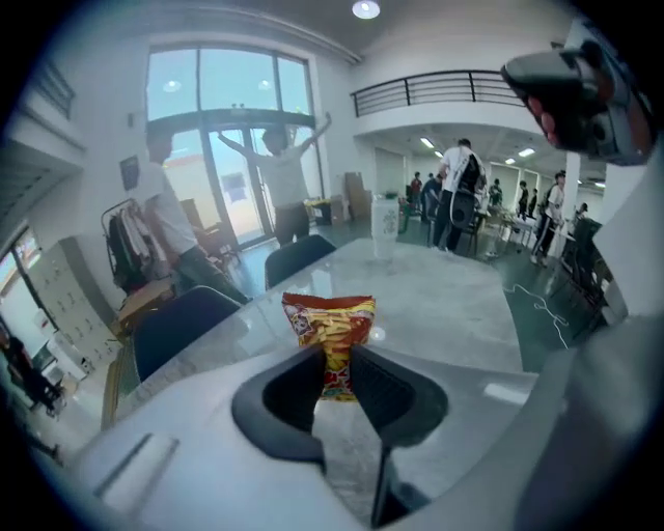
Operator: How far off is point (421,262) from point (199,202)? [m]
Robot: 3.135 meters
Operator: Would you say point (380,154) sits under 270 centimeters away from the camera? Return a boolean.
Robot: false
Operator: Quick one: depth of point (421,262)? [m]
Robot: 0.540 meters
